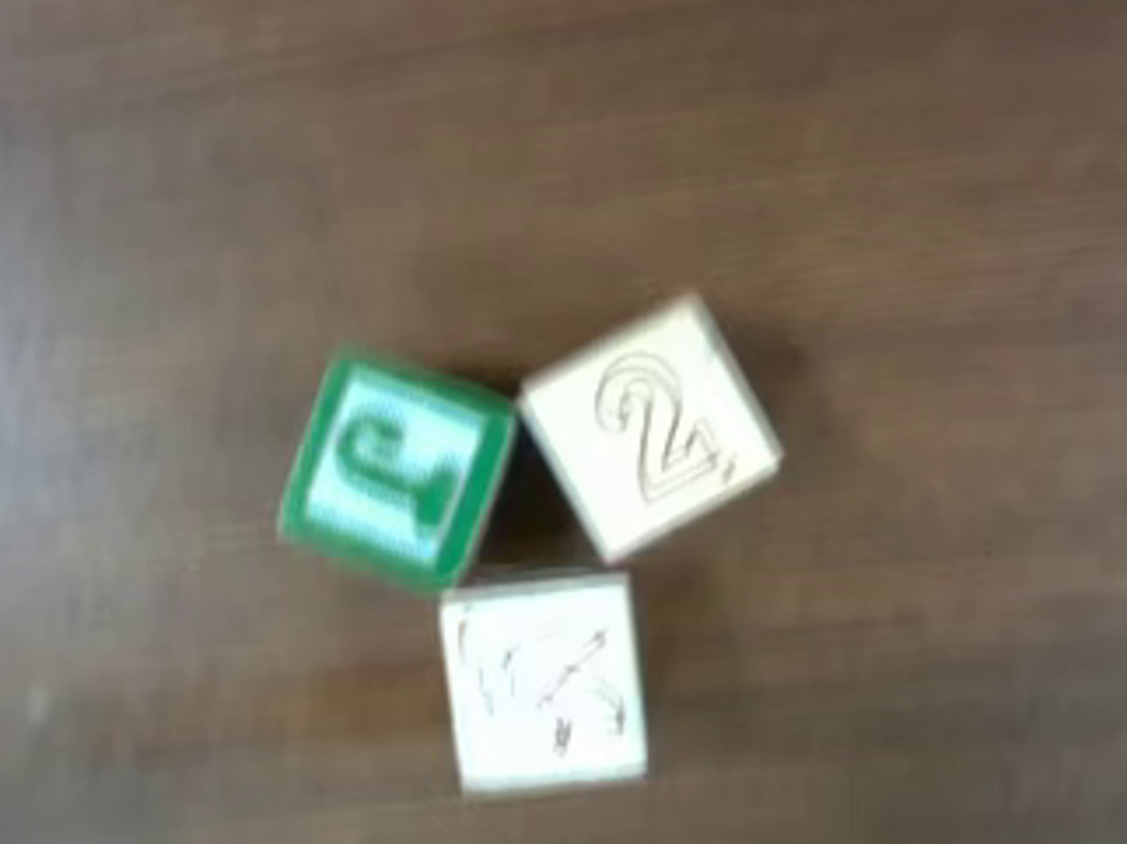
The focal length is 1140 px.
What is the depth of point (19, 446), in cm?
21.0
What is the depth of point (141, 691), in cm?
21.1
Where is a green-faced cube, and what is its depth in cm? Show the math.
Position in the image: (407, 443)
Edges: (364, 566), (433, 375)
Span in pixels = sqrt((433 - 364)**2 + (566 - 375)**2) = 203 px
Physical span ~ 3.1 cm
Depth = focal length * physical span / span in pixels = 1140 * 3.1 / 203 = 17.4 cm
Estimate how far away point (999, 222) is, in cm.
19.6
